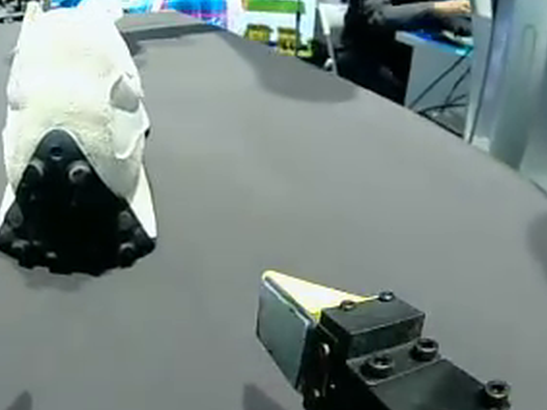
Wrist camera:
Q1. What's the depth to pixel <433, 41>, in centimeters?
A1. That's 118.8 cm.

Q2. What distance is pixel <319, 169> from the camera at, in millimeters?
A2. Pixel <319, 169> sits about 327 mm away.

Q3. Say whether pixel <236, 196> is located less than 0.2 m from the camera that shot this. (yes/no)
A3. No.

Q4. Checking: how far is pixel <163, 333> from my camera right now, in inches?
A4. The camera is 6.8 in from pixel <163, 333>.

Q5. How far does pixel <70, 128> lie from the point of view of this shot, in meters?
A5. Maybe 0.156 m.

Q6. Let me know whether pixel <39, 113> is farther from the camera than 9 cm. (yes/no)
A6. Yes.

